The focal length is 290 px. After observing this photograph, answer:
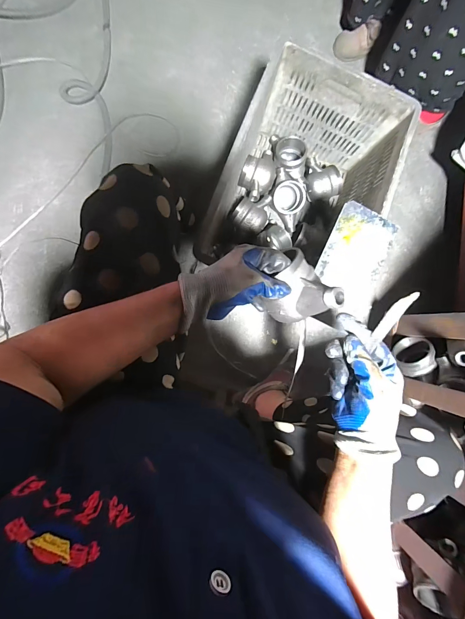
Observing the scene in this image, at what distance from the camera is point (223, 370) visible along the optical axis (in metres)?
0.748

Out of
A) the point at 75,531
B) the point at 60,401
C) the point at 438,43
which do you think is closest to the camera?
the point at 75,531

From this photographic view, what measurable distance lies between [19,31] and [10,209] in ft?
1.456

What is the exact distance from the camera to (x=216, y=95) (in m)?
0.803

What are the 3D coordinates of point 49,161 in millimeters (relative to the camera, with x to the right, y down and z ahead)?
(-466, -378, 748)

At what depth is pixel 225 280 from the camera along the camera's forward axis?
12.28 inches

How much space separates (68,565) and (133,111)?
0.919 m

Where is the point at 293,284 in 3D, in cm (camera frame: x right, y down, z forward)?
(7.6, -3.1, 36.9)

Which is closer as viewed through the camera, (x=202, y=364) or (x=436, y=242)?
(x=202, y=364)

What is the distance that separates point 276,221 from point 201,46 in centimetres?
52.0

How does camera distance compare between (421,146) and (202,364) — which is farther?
(421,146)

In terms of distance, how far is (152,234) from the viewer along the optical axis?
0.357 metres

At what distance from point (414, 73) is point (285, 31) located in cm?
40.4

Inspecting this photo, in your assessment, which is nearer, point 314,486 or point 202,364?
point 314,486

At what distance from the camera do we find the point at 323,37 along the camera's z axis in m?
0.848

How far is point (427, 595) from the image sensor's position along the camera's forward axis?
0.500 metres

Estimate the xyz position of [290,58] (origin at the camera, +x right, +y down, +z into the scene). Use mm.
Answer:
(116, -501, 584)

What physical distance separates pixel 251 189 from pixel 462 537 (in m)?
0.817

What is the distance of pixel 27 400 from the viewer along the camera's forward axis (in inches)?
8.51

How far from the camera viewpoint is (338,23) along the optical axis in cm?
85.4

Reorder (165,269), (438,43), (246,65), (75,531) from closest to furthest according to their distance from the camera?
(75,531) → (165,269) → (438,43) → (246,65)

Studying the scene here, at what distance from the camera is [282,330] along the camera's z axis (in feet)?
2.644

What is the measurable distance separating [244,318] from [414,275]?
0.529 m
